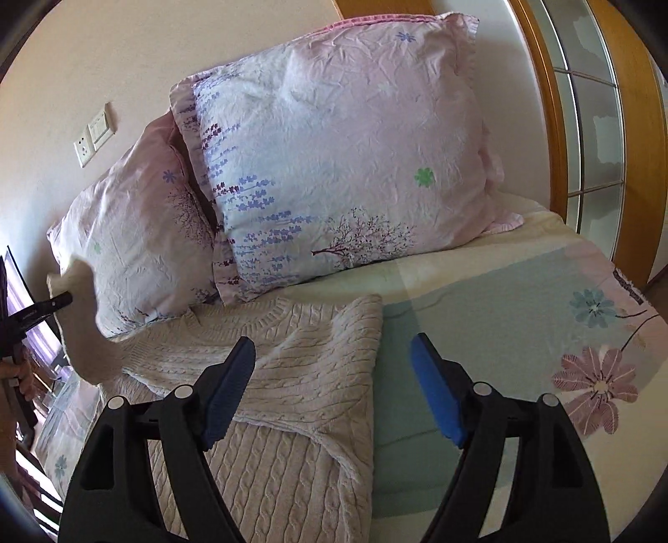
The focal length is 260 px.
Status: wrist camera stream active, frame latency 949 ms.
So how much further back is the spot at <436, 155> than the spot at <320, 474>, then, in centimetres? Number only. 10.4
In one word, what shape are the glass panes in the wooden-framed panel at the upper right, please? Rectangular
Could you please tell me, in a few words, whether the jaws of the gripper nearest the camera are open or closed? They are open.
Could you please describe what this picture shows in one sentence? A gripper's dark jaws reach over a bed with a floral sheet, two patterned pillows and a cream cable-knit garment, while another gripper holds part of the garment at the left.
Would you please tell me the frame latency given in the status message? 949 ms
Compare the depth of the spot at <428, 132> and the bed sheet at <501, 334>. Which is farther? spot at <428, 132>
